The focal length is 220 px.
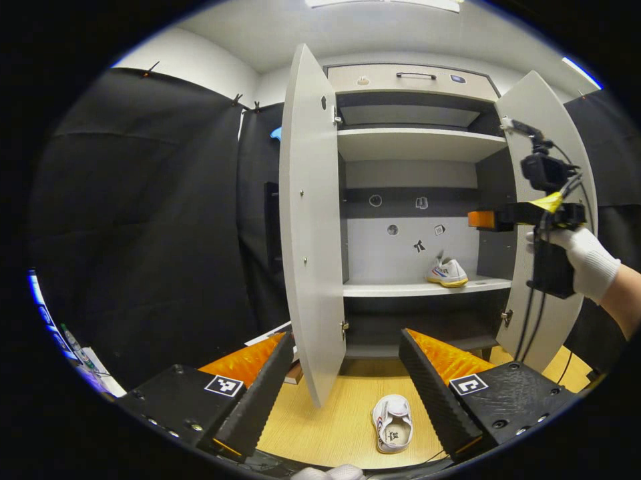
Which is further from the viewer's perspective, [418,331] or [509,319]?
[418,331]

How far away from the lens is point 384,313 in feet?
2.252

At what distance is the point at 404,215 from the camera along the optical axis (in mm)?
687

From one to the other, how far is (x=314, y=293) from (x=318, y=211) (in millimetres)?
143

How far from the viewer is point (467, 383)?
0.054 meters

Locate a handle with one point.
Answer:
[416, 75]

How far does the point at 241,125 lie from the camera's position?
3.138 feet

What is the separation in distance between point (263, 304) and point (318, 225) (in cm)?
82.4

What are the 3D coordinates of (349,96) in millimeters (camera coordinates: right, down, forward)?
(61, -452, 459)

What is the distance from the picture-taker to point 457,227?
64.1 centimetres

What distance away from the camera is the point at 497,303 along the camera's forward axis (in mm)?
426

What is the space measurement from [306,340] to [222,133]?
1.033 m

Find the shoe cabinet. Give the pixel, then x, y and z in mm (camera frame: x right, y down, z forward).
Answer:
(417, 143), at (256, -305, 485)

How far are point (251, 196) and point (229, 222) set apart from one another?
0.175 m

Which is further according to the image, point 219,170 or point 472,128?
point 219,170

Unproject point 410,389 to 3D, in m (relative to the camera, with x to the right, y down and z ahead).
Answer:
(0.222, 0.461, 0.398)

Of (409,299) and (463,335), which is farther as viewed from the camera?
(409,299)

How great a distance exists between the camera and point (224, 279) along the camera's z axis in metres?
0.874

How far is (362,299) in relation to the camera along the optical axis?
72.2cm

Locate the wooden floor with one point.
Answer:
(327,421)
